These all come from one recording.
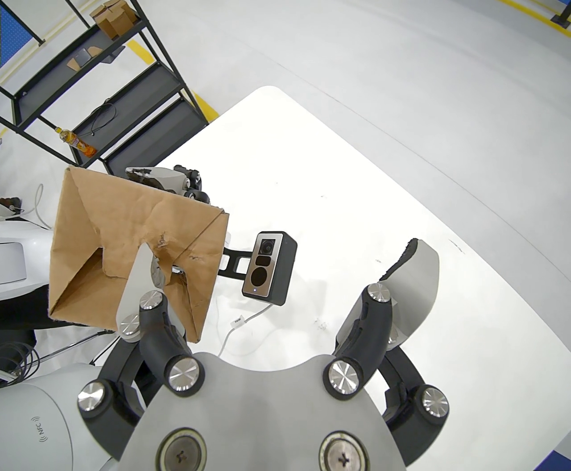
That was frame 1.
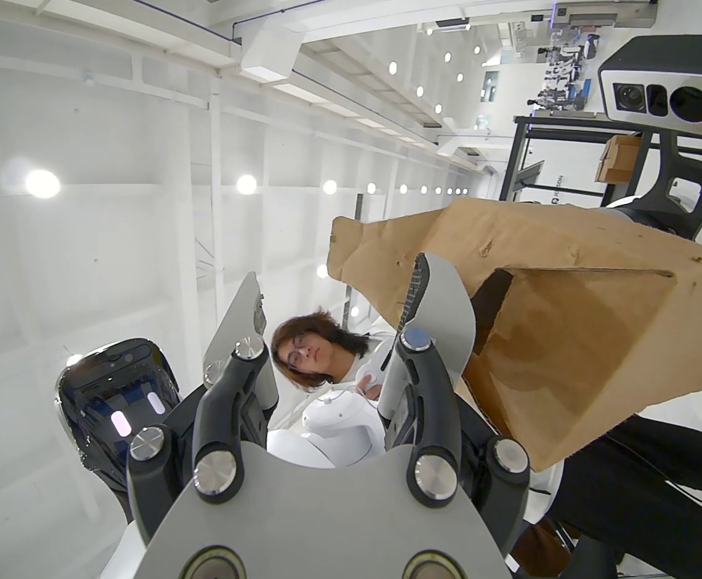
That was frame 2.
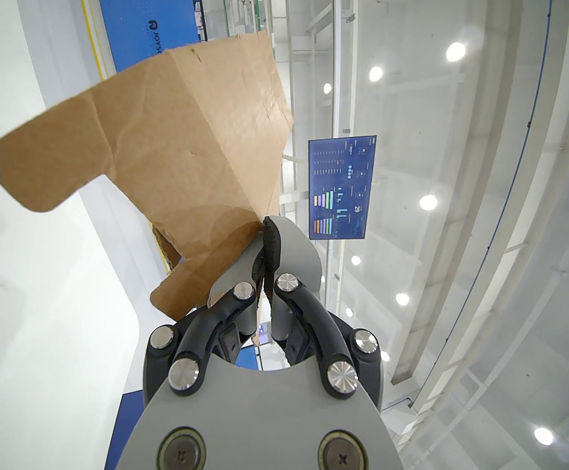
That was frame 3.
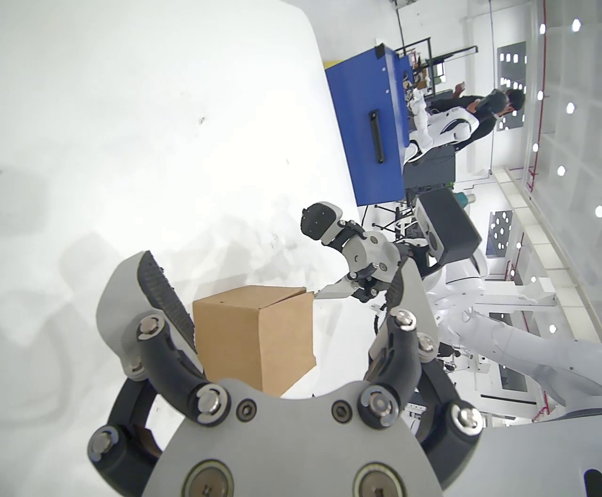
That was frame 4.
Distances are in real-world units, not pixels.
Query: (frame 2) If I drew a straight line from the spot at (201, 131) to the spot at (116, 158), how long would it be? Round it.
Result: About 1.0m, straight-line.
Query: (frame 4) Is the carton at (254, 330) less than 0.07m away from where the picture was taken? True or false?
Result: False
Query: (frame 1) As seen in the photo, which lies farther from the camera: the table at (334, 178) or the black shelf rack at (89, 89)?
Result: The black shelf rack is farther.
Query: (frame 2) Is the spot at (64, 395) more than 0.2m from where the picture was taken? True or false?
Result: True
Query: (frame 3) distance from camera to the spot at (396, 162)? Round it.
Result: About 3.8m from the camera.
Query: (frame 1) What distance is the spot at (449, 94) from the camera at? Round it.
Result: It's roughly 1.2m from the lens.
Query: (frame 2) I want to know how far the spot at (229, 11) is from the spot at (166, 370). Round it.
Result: Looks like 4.6m.
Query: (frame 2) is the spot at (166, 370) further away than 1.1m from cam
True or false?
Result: False
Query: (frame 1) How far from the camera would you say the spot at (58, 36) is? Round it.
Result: That's 2.5m.
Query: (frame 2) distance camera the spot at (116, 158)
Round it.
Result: 3.0m, roughly.
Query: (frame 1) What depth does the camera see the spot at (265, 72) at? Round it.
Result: 1.6m.
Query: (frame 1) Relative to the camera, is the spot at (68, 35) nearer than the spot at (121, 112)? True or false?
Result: False
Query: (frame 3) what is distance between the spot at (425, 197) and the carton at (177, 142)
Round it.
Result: Somewhere around 4.5m.
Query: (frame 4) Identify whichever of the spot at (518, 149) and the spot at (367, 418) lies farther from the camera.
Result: The spot at (518, 149), by depth.
